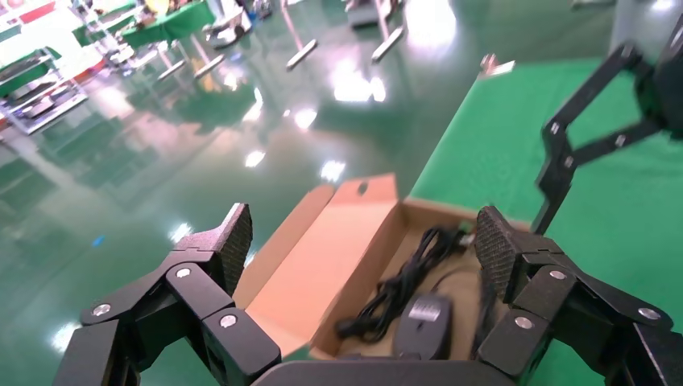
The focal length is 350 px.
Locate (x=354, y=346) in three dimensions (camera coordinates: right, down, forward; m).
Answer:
(0.015, 0.186, 0.435)

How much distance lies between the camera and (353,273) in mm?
459

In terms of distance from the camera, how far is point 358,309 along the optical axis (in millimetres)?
464

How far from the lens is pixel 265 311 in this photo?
0.510 m

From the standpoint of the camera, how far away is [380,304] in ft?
1.508

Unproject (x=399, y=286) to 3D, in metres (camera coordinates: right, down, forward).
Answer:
(0.075, 0.117, 0.456)

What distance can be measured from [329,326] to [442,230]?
19.8 centimetres

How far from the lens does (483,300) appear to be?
413 mm

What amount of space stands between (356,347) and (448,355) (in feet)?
0.363

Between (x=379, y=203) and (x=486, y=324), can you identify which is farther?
(x=379, y=203)

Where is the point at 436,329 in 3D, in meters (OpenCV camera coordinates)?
(0.101, 0.142, 0.374)

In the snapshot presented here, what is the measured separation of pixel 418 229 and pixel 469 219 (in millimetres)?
88

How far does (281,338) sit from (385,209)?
22.9cm

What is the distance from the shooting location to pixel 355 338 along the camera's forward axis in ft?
1.442

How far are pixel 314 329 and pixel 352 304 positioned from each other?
0.062m

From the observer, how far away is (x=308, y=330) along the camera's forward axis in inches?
16.68

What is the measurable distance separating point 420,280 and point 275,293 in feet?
0.715

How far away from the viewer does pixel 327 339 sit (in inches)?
16.73

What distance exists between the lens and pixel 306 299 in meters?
0.474
